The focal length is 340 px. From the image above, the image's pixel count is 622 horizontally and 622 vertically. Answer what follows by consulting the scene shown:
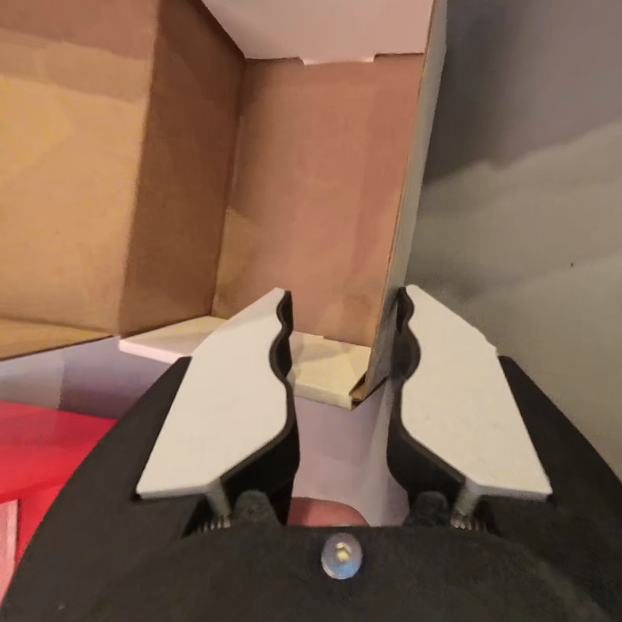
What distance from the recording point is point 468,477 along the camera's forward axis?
0.195 feet

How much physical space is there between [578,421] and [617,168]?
0.100 m

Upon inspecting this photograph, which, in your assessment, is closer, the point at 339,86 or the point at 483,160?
the point at 483,160

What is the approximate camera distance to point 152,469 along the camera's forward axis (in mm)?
67

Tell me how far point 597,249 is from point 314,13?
150 millimetres

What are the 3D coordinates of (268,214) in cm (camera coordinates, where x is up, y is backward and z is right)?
(5.0, -18.3, -2.1)

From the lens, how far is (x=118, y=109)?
0.146 m

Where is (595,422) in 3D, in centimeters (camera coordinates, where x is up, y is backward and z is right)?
(-4.4, -12.2, 11.2)

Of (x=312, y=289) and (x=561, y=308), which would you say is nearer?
(x=561, y=308)

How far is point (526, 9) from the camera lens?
13.6 centimetres

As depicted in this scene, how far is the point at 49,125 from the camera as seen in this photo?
0.148 meters

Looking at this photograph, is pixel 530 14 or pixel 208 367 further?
pixel 530 14

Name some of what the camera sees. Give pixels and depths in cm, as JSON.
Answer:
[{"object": "red bin", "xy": [4, 452], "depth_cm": 15.3}]

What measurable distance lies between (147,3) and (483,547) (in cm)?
20.3

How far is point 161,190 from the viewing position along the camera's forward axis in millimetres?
156

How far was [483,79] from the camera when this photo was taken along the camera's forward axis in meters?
0.143

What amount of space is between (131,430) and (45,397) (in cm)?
23.5

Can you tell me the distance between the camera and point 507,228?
0.138 meters
